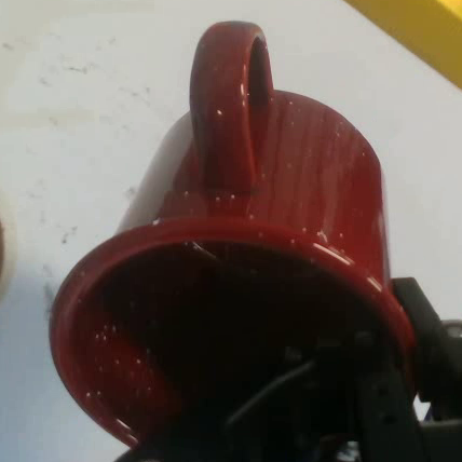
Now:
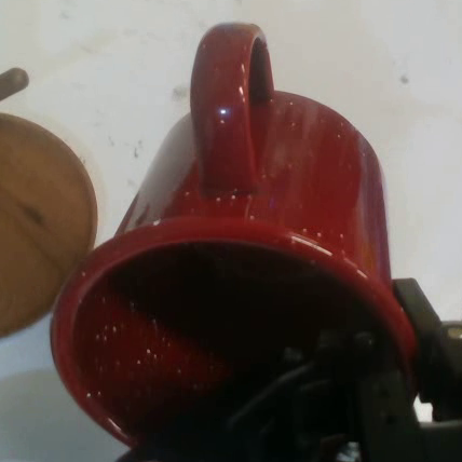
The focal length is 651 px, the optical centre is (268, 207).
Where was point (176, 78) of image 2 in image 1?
[133, 178]
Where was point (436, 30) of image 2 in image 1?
[402, 219]
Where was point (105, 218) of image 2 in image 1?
[3, 296]
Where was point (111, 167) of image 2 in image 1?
[33, 243]
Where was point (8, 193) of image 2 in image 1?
out of view
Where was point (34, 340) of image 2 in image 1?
out of view
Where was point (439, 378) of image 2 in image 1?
on the gripper
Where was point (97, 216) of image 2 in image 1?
out of view
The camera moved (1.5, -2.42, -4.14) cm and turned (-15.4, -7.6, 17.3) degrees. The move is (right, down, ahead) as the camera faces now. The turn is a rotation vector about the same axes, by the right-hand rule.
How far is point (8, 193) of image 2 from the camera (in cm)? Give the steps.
In image 1: out of view, so can't triangulate
Estimated depth ≈ 42.7 cm
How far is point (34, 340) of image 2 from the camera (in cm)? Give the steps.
In image 1: out of view, so can't triangulate
Estimated depth ≈ 40.2 cm
